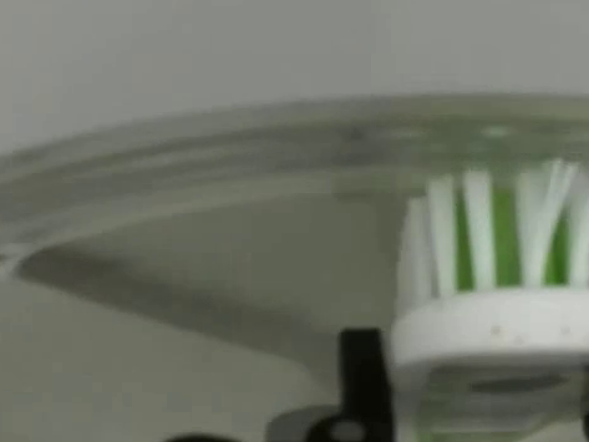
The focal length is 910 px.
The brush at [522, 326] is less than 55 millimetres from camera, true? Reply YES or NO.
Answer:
NO
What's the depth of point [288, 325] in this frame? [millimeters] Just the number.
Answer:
201
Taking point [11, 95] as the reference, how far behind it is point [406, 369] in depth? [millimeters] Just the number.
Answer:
25
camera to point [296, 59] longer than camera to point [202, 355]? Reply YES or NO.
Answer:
NO
